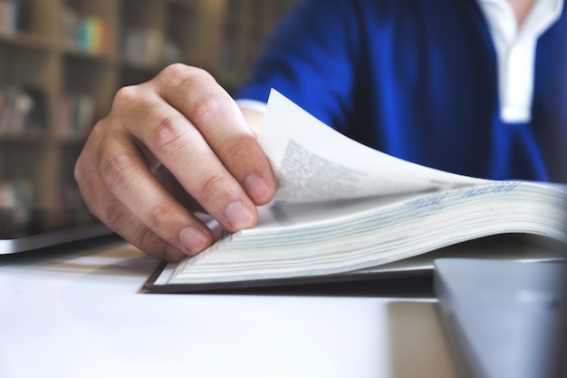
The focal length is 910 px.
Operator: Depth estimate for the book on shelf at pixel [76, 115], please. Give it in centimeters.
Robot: 448.8 cm
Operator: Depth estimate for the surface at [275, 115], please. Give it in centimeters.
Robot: 86.5 cm
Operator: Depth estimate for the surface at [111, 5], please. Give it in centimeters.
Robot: 455.6 cm
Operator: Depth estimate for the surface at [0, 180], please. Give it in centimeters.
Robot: 415.0 cm
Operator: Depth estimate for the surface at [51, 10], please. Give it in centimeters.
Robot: 398.8 cm
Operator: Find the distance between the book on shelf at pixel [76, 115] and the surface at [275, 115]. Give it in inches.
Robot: 148.5 in
